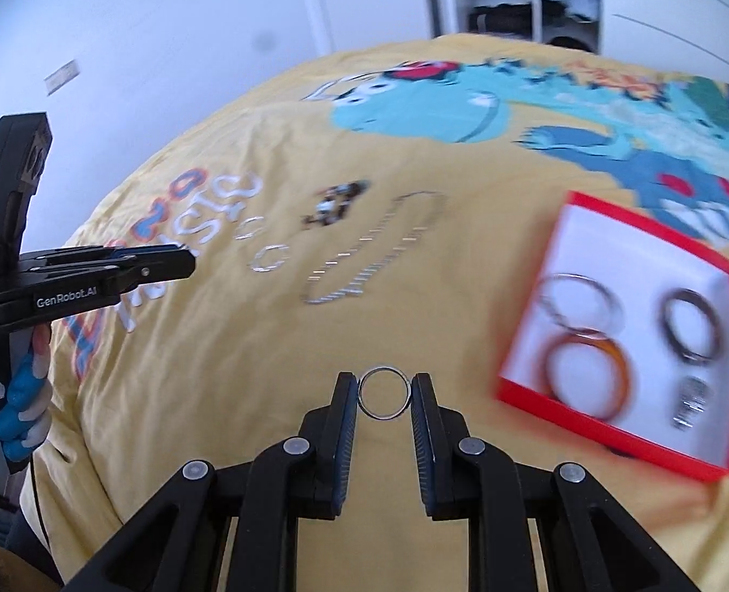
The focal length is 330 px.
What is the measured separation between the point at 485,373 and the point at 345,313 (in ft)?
0.398

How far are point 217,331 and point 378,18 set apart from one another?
2178mm

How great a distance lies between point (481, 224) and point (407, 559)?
11.22 inches

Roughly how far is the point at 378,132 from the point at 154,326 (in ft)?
1.315

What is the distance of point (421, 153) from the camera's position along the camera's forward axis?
0.395 m

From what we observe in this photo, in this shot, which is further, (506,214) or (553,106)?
(553,106)

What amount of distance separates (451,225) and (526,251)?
0.077 metres

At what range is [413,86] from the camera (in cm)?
57.8

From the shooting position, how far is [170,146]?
28.84 inches

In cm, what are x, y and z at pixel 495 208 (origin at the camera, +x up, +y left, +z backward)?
(8.9, -13.2, -31.0)

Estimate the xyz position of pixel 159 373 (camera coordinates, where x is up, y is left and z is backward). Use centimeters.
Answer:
(-7.2, 19.5, -26.5)

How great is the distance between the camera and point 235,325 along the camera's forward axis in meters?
0.289

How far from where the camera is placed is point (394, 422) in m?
0.209

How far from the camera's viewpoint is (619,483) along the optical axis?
0.140m

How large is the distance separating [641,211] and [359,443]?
0.364 m

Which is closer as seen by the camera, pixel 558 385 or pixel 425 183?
pixel 558 385

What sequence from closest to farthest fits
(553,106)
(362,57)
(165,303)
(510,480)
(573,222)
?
(510,480) → (573,222) → (165,303) → (553,106) → (362,57)

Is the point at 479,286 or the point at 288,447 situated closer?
the point at 288,447

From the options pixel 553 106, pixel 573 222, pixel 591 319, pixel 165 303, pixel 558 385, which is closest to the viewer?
pixel 558 385

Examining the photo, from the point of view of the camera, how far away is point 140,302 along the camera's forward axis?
0.328 metres

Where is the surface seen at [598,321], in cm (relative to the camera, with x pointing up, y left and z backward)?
(-2.0, -18.4, -21.4)

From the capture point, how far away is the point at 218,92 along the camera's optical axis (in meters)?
1.468

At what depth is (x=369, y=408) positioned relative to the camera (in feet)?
0.720
